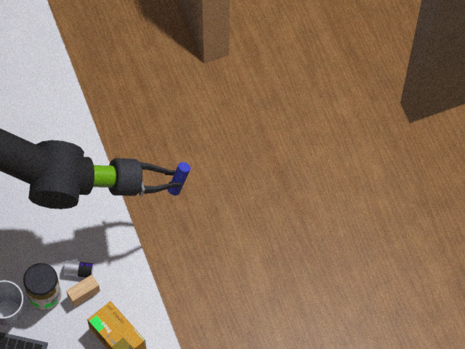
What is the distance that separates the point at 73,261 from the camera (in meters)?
4.152

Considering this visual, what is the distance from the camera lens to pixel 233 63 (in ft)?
17.678

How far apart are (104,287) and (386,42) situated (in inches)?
62.19

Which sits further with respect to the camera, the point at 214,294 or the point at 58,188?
the point at 214,294

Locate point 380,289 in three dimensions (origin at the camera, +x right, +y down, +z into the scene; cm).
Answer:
(40.2, 31.3, 513.4)

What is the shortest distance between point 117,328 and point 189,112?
137.8 centimetres

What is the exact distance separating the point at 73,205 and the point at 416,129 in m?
1.628

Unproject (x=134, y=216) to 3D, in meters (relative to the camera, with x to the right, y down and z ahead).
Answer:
(-0.272, 0.115, 5.212)

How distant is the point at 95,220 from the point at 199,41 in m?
1.227

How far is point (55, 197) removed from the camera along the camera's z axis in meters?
3.902

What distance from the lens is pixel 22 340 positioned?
4.094 metres

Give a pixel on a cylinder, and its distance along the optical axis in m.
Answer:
[179, 177], 4.029 m

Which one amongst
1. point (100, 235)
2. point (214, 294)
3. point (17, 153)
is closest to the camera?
point (17, 153)

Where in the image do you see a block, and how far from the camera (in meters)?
(83, 290), 4.111 meters

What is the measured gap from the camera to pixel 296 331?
5088 mm

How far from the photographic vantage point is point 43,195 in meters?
3.900

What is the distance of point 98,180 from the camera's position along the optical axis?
3.954m

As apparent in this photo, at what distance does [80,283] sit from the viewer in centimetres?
411.7
